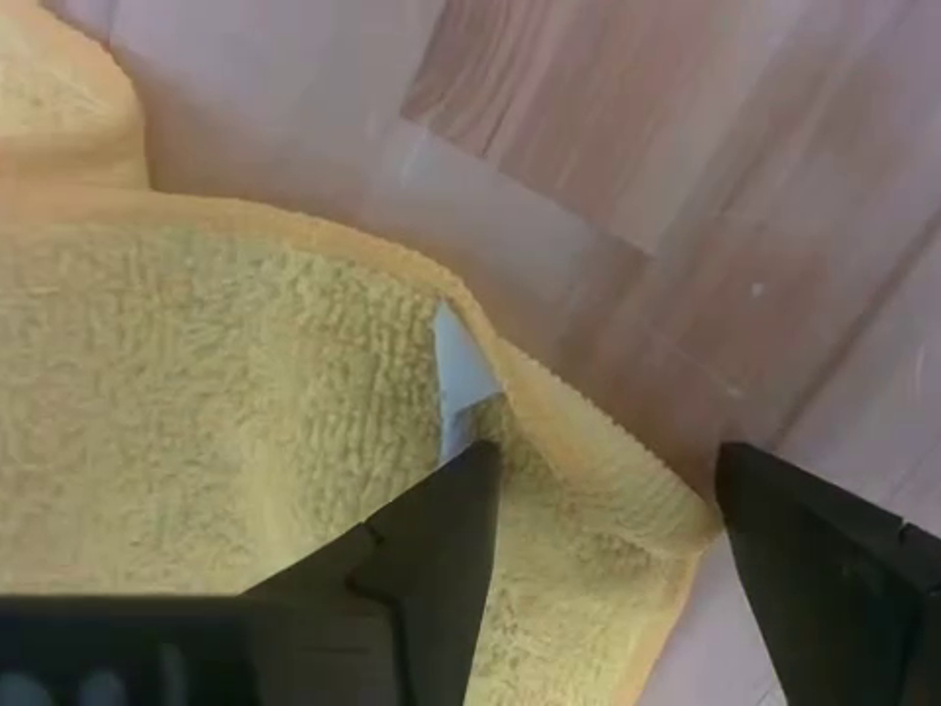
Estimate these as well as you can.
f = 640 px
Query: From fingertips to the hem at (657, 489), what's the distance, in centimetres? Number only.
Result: 1.1
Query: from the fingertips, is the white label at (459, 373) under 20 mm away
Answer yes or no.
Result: no
